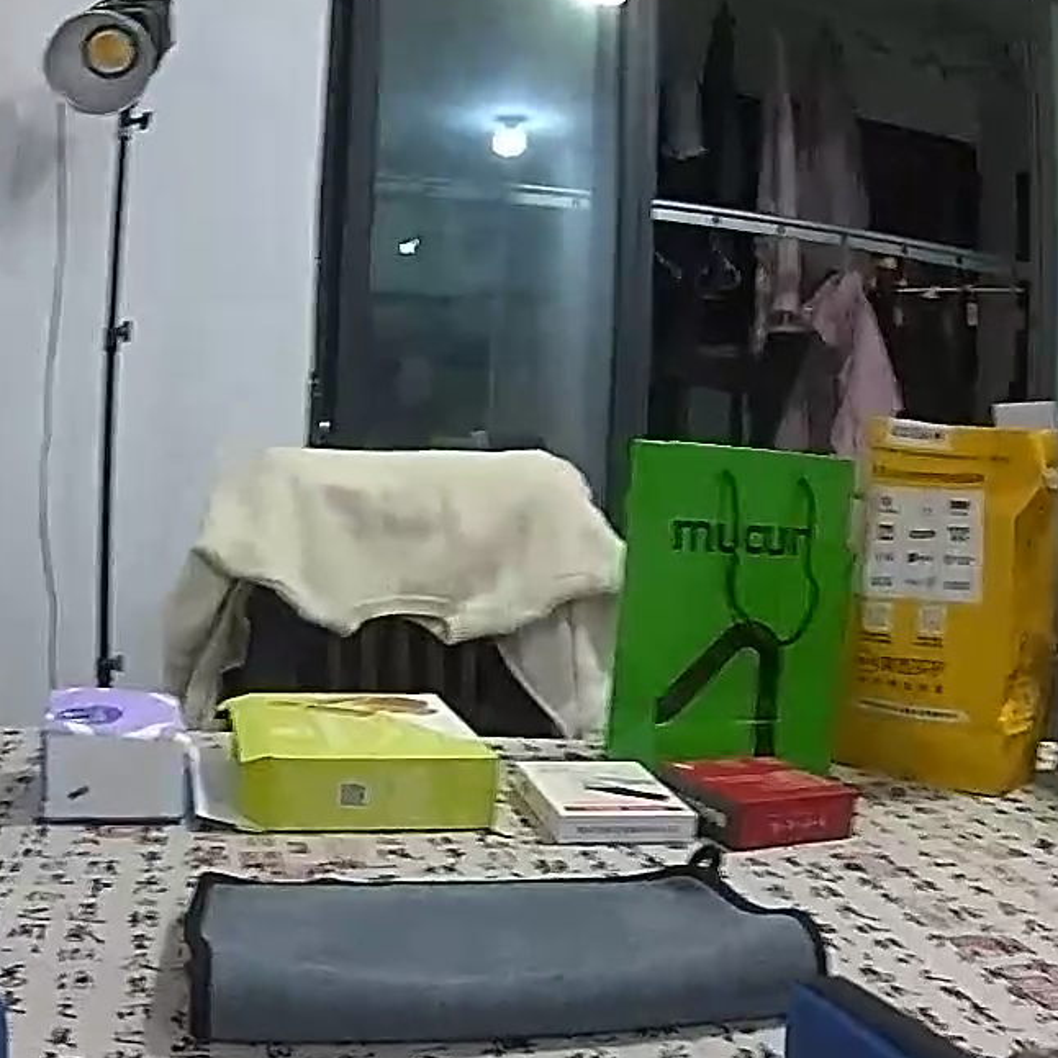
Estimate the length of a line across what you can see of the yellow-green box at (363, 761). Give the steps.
True span: about 17.3 cm
Edge pixels: (236, 761), (498, 761)
Span in the image = 498 - 236 = 262 px
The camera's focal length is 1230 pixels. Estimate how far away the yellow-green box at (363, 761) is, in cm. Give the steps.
Distance = focal length * true span / span in the image = 1230 * 17.3 / 262 = 81.2 cm
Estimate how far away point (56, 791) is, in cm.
77.9
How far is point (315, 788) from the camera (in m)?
0.80
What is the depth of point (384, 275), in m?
2.39
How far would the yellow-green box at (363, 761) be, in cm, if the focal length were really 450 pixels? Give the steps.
Distance = focal length * true span / span in the image = 450 * 17.3 / 262 = 29.7 cm
